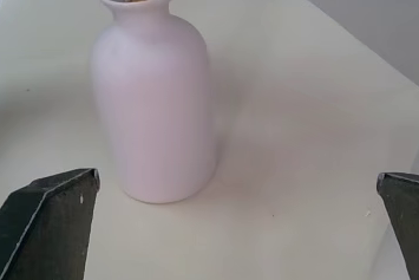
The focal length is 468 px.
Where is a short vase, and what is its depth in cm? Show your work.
Position in the image: (156, 109)
Endpoints: (94, 99), (211, 82)
Size in the image = √((211 - 94)² + (99 - 82)²) = 118 px
Real size ≈ 7.3 cm
Depth = focal length · real size / size in the image = 468 · 7.3 / 118 = 29.0 cm
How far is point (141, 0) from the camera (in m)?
0.271
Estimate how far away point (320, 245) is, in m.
0.291
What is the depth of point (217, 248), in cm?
29.5
